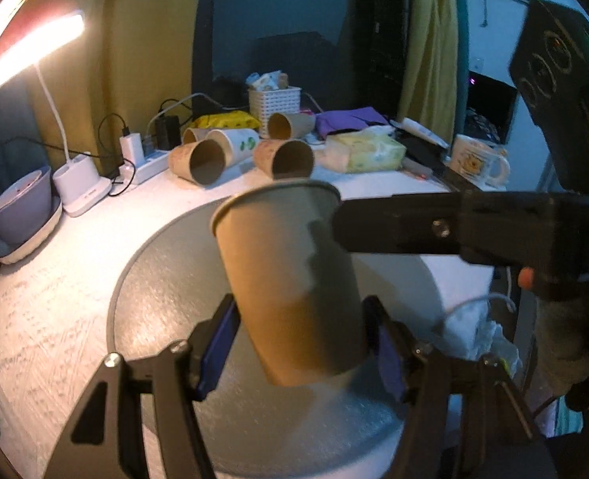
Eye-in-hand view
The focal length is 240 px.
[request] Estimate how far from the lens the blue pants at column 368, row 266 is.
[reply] No blue pants in view, so I can't say.
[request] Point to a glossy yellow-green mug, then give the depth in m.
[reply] This photo doesn't show any glossy yellow-green mug.
[request] Where in the image can you see a round grey mat?
[reply] column 162, row 284
[request] Point to a brown paper cup, then give the depth in m.
[reply] column 293, row 284, 0.090 metres
